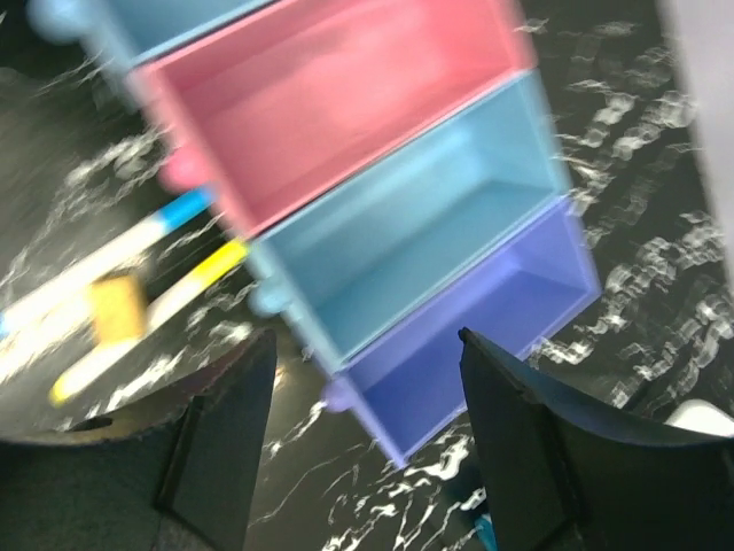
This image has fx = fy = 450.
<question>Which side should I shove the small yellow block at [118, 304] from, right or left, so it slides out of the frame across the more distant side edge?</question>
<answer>left</answer>
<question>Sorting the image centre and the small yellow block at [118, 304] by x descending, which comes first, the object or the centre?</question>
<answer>the centre</answer>
